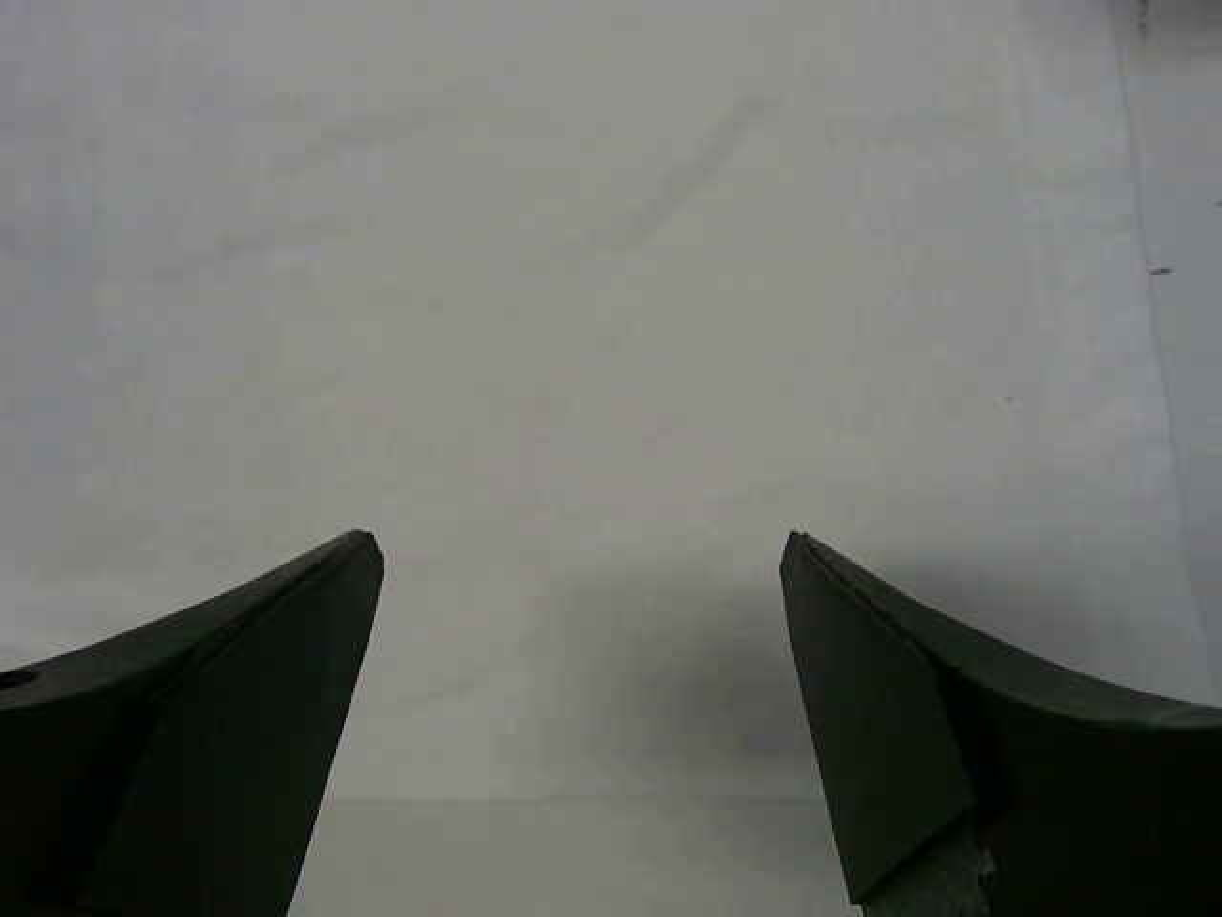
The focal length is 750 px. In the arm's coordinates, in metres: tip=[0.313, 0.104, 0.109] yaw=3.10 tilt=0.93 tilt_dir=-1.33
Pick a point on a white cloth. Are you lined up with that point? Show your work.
White cloth: at (579, 297)
Spot straight below the gripper: (694, 520)
Offset right in the image ≈ -0.039 m
Offset up in the image ≈ 0.072 m
Image right, in the arm's axes = (cos(yaw), sin(yaw)) = (cos(3.10), sin(3.10)) = (-0.999, 0.042)
Image up, in the arm's axes = (-sin(yaw), cos(yaw)) = (-0.042, -0.999)
Move = offset right × image right + offset up × image up = -0.039 × (-0.999, 0.042) + 0.072 × (-0.042, -0.999) = (0.036, -0.074) m
New position = tip + move = (0.313, 0.104) + (0.036, -0.074) = (0.349, 0.030) m
Distance to move = √(0.036² + (-0.074)²) = 0.082 m
Lined up (within 0.02 m)? 0.082 ≥ 0.02, so no
